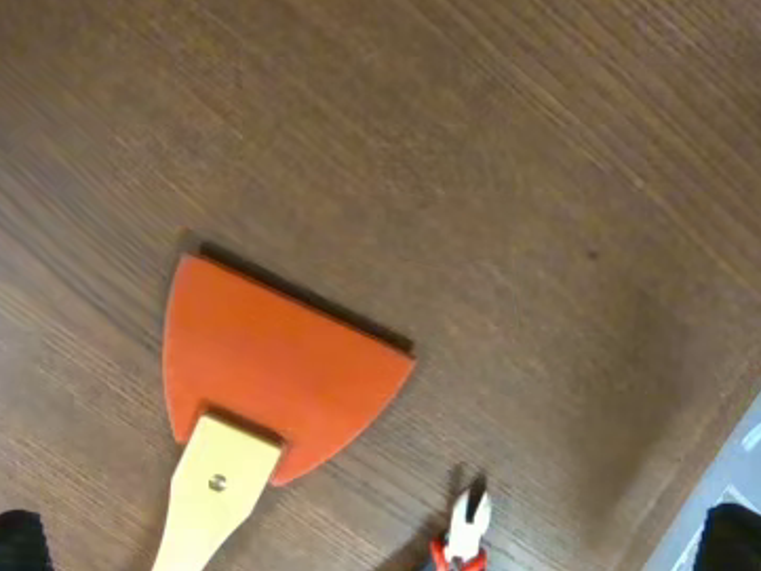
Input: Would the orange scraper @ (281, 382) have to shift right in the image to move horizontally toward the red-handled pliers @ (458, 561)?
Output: yes
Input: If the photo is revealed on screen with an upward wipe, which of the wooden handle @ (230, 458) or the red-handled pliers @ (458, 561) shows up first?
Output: the red-handled pliers
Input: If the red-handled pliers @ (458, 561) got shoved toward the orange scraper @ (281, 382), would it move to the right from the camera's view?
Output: no
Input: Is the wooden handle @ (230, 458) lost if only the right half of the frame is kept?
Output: yes
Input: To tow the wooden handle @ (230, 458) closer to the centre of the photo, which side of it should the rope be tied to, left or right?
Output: right
